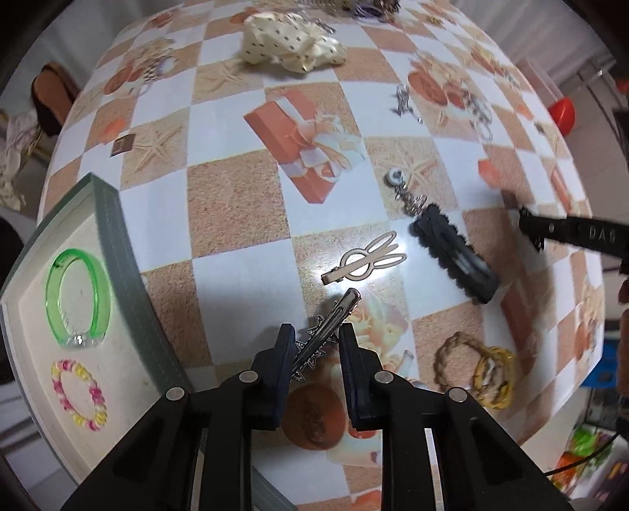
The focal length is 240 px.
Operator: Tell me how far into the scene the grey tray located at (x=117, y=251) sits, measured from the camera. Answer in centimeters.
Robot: 11.2 cm.
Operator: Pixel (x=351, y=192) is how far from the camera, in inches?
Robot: 6.0 in.
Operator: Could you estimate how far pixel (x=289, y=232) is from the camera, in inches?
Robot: 5.7 in.
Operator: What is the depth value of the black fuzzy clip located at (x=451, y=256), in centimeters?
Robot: 15.0 cm.
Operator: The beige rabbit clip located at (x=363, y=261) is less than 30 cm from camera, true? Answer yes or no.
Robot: Yes.
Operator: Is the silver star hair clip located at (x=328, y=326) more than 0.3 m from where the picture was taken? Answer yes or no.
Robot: No.
